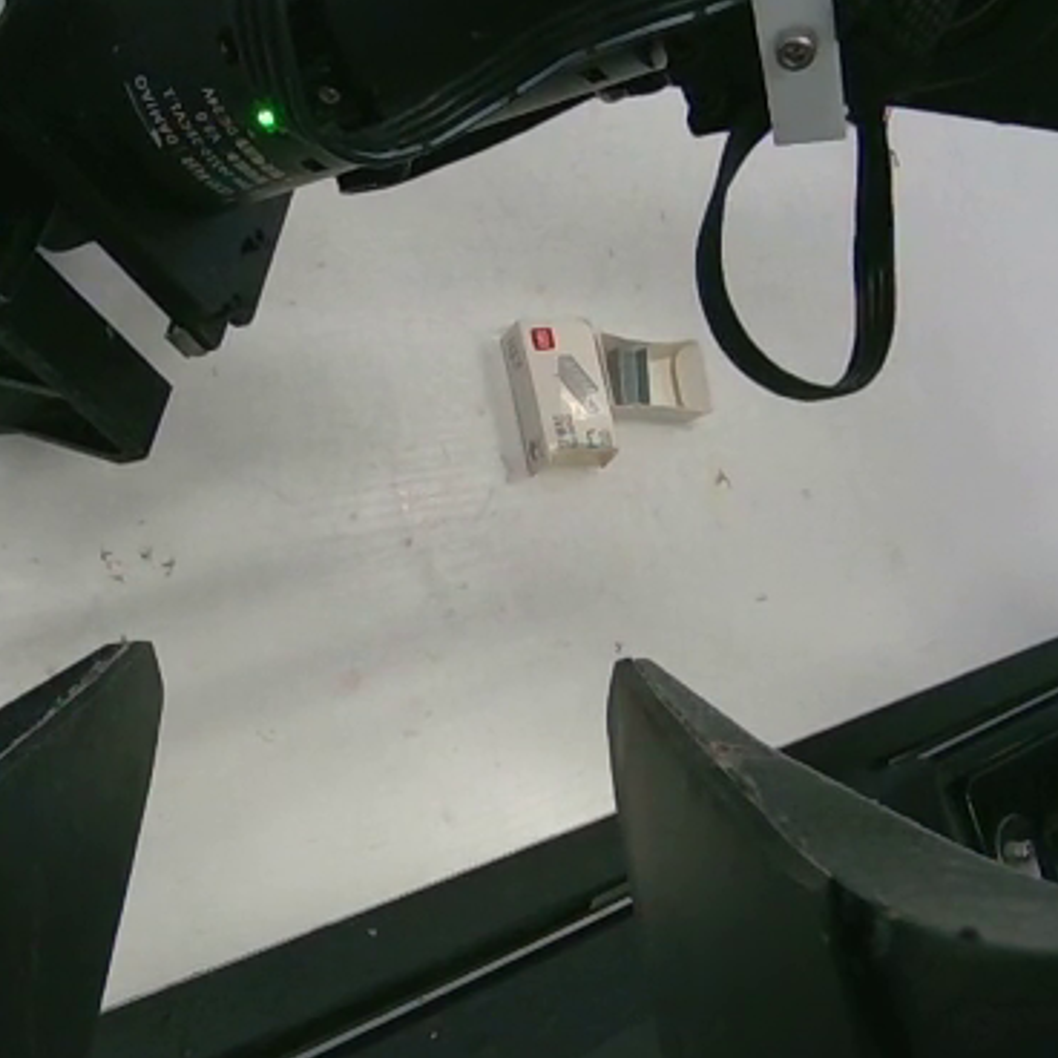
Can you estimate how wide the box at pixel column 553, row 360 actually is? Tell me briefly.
Looks like 3.3 cm.
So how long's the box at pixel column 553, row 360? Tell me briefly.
around 5.3 cm
